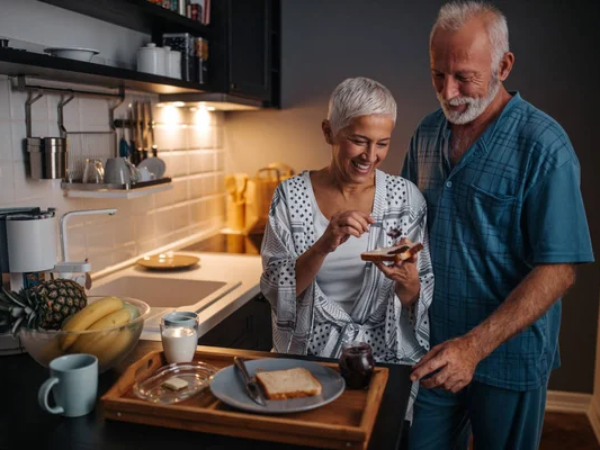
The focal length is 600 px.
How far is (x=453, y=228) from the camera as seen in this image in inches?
69.5

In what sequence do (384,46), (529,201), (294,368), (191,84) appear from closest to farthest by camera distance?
(294,368), (529,201), (191,84), (384,46)

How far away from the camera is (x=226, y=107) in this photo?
129 inches

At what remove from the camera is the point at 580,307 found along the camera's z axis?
3343 mm

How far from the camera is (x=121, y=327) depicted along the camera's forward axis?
1345mm

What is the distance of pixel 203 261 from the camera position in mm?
2846

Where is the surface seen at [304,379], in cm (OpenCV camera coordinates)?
(1, 31, 121)

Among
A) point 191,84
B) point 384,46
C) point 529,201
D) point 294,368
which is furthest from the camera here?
point 384,46

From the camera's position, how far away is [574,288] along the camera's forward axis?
11.0 feet

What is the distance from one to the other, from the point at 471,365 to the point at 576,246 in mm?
429

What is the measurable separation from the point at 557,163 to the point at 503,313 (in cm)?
42

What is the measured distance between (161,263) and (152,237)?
331mm

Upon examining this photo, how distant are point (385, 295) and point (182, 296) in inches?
42.6

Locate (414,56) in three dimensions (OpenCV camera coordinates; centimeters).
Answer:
(65, -96, 343)

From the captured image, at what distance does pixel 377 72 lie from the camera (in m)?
3.49

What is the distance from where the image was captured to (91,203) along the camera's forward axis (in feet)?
7.84

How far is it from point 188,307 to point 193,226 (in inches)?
51.9

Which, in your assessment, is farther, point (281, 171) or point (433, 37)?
point (281, 171)

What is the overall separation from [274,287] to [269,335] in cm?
109

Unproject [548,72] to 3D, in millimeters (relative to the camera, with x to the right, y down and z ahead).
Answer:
(1331, -817, 3231)

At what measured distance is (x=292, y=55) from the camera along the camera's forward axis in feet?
11.7

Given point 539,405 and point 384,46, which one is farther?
point 384,46

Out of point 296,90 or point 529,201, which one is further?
point 296,90
